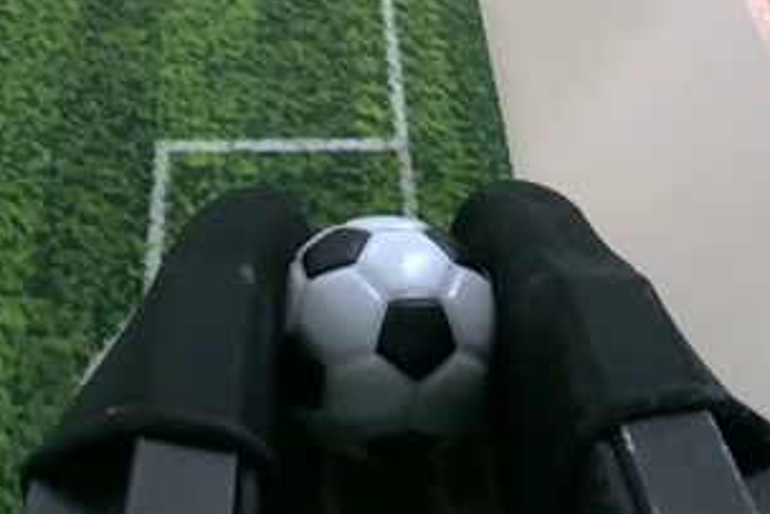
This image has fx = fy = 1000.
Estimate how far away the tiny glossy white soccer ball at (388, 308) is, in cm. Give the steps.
True span ≈ 2.0 cm
Opposite edges: (388, 219), (388, 457)
Span in the image = 457 − 219 = 238 px
Depth = focal length × true span / span in the image = 1000 × 2.0 / 238 = 8.4 cm
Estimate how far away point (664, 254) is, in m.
0.112
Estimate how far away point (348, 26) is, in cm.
13.5
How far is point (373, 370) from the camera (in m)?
0.080
